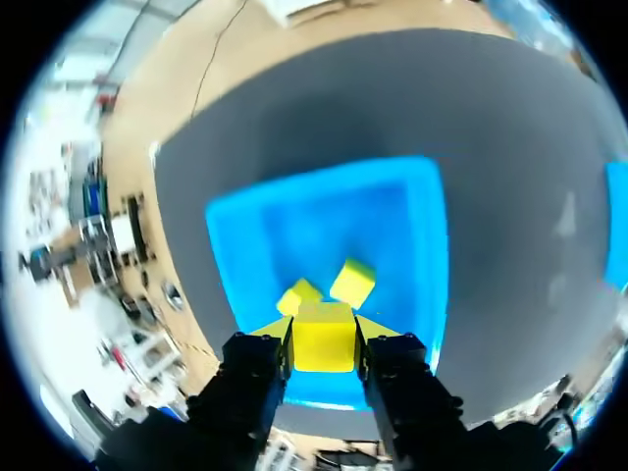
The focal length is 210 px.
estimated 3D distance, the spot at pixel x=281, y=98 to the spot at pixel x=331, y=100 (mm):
54
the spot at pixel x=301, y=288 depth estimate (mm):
205
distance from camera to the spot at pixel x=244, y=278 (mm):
175
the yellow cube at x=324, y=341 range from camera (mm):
97
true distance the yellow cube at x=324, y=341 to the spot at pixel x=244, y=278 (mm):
107
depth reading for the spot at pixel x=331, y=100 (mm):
165
